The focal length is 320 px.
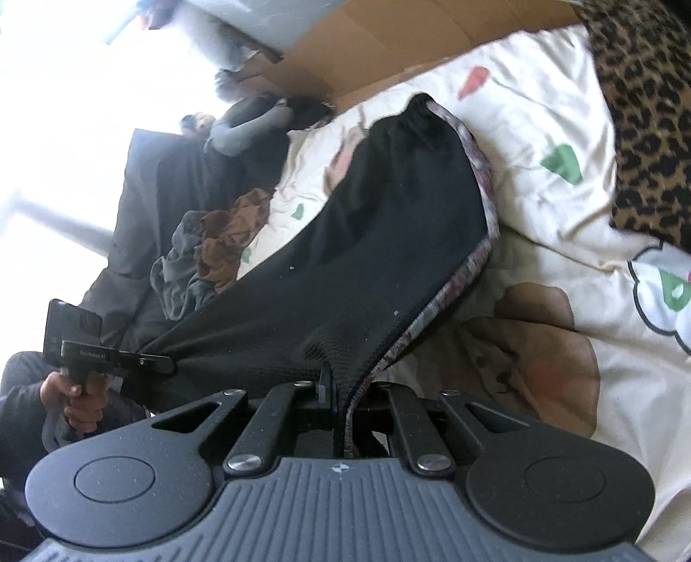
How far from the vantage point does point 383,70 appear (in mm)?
644

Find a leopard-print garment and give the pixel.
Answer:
[643,116]

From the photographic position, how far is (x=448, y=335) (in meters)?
0.30

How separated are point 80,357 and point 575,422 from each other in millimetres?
506

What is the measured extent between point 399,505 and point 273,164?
0.88 meters

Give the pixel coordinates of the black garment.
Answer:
(414, 116)

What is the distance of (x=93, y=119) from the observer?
30.63 inches

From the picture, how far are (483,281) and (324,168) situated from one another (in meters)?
0.46

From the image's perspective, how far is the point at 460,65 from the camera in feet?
1.39

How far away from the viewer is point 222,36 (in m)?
0.69

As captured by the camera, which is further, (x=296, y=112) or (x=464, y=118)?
(x=296, y=112)

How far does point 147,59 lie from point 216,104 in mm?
345

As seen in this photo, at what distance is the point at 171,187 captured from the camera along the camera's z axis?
2.914 feet

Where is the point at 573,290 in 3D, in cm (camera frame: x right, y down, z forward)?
(19.3, -0.3, 21.8)

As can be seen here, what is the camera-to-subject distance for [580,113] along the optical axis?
240 millimetres

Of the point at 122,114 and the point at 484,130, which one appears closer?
the point at 484,130

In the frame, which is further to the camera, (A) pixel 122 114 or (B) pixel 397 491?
(A) pixel 122 114

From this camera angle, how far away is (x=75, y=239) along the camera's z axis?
0.87 meters

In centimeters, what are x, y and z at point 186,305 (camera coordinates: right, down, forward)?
(-46.1, 3.5, 87.3)
